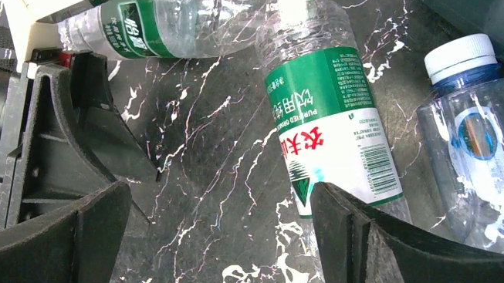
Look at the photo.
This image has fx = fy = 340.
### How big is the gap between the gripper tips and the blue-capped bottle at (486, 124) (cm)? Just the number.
14.5

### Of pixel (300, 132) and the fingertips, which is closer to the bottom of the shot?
the fingertips

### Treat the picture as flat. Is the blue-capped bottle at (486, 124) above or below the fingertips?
above

